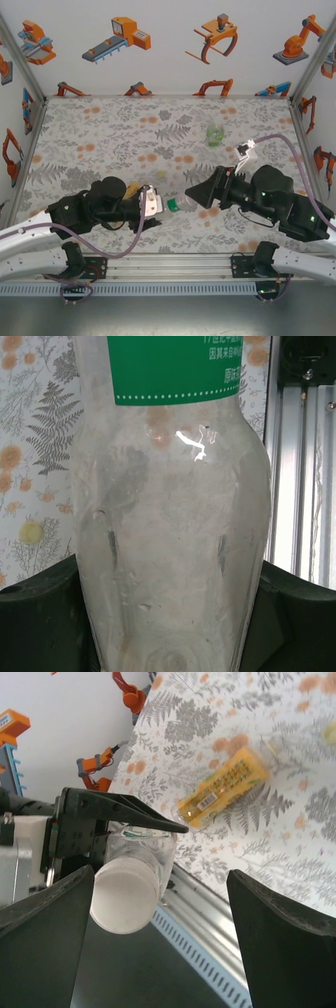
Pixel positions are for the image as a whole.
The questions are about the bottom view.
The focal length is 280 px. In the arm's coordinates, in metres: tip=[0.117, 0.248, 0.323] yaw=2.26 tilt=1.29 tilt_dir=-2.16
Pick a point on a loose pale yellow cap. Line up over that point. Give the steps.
Loose pale yellow cap: pixel (334, 732)
Where the gripper would land: (329, 903)
Error right in the image ≈ 0.045 m
Error up in the image ≈ 0.240 m
Image right, in the arm's axes = (cos(yaw), sin(yaw)) = (cos(2.26), sin(2.26)) = (-0.636, 0.772)
Image up, in the arm's axes = (-sin(yaw), cos(yaw)) = (-0.772, -0.636)
Move = error right × image right + error up × image up = 0.045 × (-0.636, 0.772) + 0.240 × (-0.772, -0.636) = (-0.214, -0.118) m
Goal = tip + move = (0.117, 0.248) + (-0.214, -0.118) = (-0.097, 0.130) m
Distance to move = √((-0.214)² + (-0.118)²) = 0.244 m
Already lined up (within 0.02 m)? 0.244 ≥ 0.02, so no
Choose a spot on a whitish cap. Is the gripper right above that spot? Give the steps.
Whitish cap: pixel (121, 899)
Where the gripper would land: (329, 903)
Error right in the image ≈ -0.022 m
Error up in the image ≈ -0.013 m
Image right, in the arm's axes = (cos(yaw), sin(yaw)) = (cos(2.26), sin(2.26)) = (-0.636, 0.772)
Image up, in the arm's axes = (-sin(yaw), cos(yaw)) = (-0.772, -0.636)
Move = error right × image right + error up × image up = -0.022 × (-0.636, 0.772) + (-0.013) × (-0.772, -0.636) = (0.024, -0.009) m
Goal = tip + move = (0.117, 0.248) + (0.024, -0.009) = (0.141, 0.239) m
Distance to move = √(0.024² + (-0.009)²) = 0.026 m
Lined up (within 0.02 m)? 0.026 ≥ 0.02, so no
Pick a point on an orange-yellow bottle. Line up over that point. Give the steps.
Orange-yellow bottle: pixel (222, 789)
Where the gripper would land: (329, 903)
Error right in the image ≈ -0.115 m
Error up in the image ≈ 0.183 m
Image right, in the arm's axes = (cos(yaw), sin(yaw)) = (cos(2.26), sin(2.26)) = (-0.636, 0.772)
Image up, in the arm's axes = (-sin(yaw), cos(yaw)) = (-0.772, -0.636)
Move = error right × image right + error up × image up = -0.115 × (-0.636, 0.772) + 0.183 × (-0.772, -0.636) = (-0.068, -0.205) m
Goal = tip + move = (0.117, 0.248) + (-0.068, -0.205) = (0.049, 0.043) m
Distance to move = √((-0.068)² + (-0.205)²) = 0.216 m
Already lined up (within 0.02 m)? 0.216 ≥ 0.02, so no
